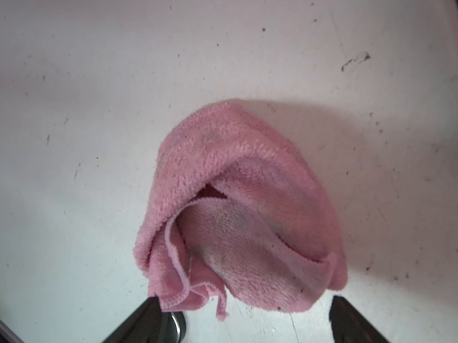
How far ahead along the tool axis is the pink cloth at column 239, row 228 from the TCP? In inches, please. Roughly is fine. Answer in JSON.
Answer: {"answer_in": 2}
